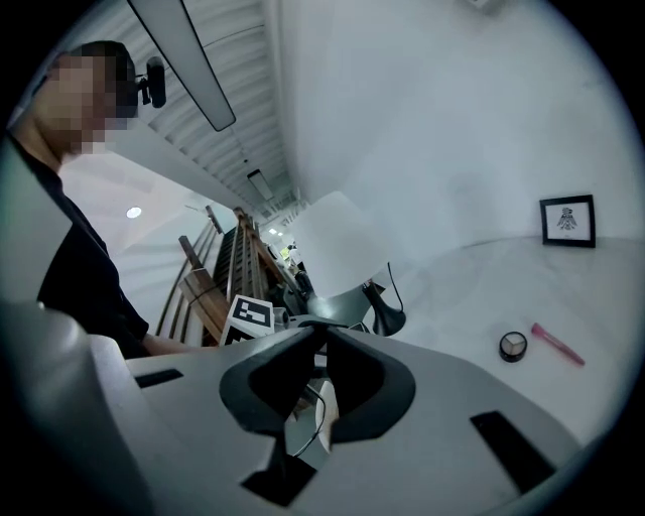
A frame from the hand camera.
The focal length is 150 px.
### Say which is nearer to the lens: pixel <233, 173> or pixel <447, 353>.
pixel <447, 353>

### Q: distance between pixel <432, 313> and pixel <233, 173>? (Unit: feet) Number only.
9.1

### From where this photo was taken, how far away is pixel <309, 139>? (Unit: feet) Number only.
4.0

